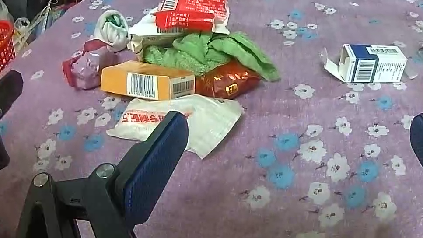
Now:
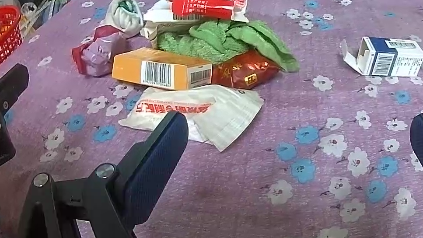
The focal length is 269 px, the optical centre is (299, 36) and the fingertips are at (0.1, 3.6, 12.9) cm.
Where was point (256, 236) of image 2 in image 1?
out of view
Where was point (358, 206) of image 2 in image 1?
[337, 211]
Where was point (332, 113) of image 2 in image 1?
[312, 120]
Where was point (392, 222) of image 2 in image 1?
[371, 227]
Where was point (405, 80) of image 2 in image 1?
[388, 86]
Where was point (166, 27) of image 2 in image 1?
[151, 41]
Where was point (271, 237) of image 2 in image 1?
out of view
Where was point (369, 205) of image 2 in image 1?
[348, 210]
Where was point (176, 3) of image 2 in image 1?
[159, 17]
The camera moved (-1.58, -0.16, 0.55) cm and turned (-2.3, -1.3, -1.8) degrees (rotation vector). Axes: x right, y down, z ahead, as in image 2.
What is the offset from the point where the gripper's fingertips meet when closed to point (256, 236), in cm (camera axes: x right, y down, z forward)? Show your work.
Same point in image 1: out of view, so can't triangulate
Depth: about 13.6 cm
Right of the camera: about -2.8 cm
Down from the camera: about 12.8 cm
Offset = (right, down, depth) - fingertips = (-2.8, 12.8, 13.6) - (0.1, 3.6, 12.9) = (-2.9, 9.2, 0.7) cm
Between the fingers? no
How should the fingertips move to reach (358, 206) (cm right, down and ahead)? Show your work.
Same point in image 1: (337, 211)
Lens distortion: too large to triangulate
Depth: about 16.4 cm
Right of the camera: about 4.3 cm
Down from the camera: about 12.4 cm
Offset = (right, down, depth) - fingertips = (4.3, 12.4, 16.4) - (0.1, 3.6, 12.9) = (4.2, 8.8, 3.5) cm
Between the fingers? no
